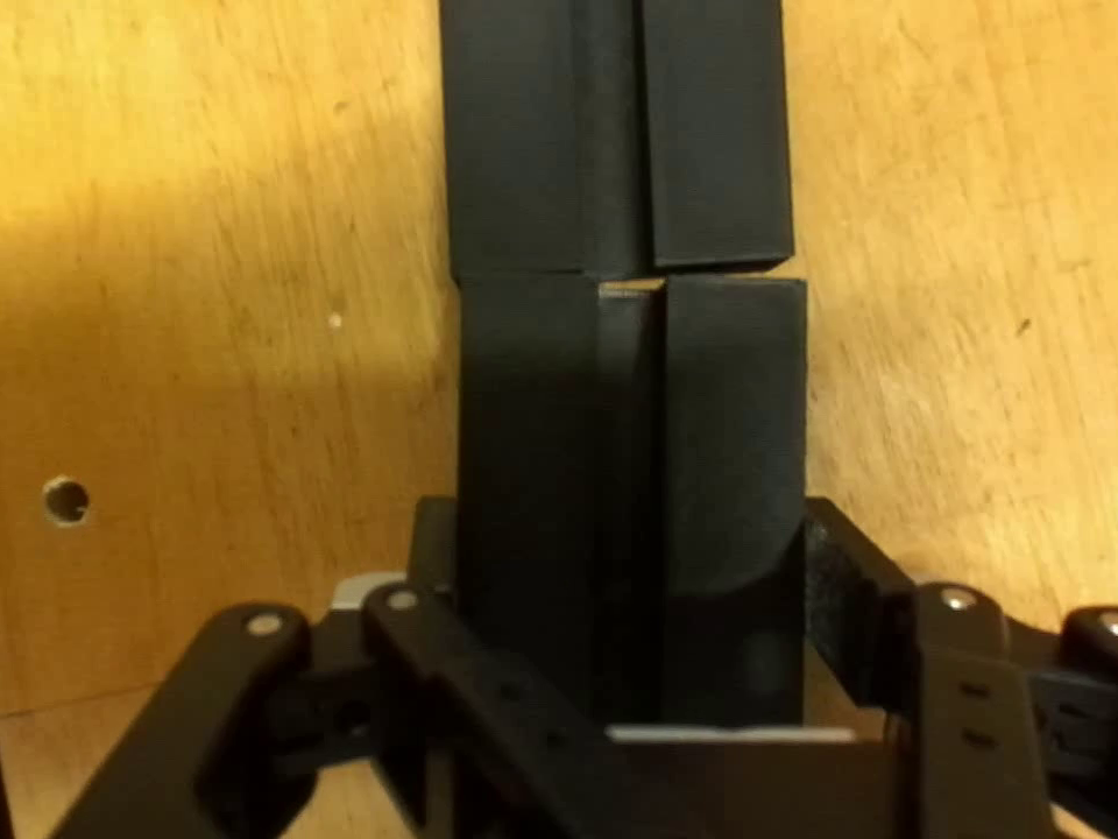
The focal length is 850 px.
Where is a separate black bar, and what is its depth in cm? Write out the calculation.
Position in the image: (735, 318)
Edge pixels: (666, 499), (802, 501)
Span in the image = √((802 - 666)² + (501 - 499)²) = 136 px
True span ≈ 2.3 cm
Distance = focal length · true span / span in the image = 850 · 2.3 / 136 = 14.4 cm
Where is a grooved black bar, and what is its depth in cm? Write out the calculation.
Position in the image: (528, 380)
Edge pixels: (459, 492), (595, 494)
Span in the image = √((595 - 459)² + (494 - 492)²) = 136 px
True span ≈ 2.2 cm
Distance = focal length · true span / span in the image = 850 · 2.2 / 136 = 13.8 cm
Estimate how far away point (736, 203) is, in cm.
14.3
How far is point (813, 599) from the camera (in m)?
0.15
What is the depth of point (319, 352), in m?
0.18
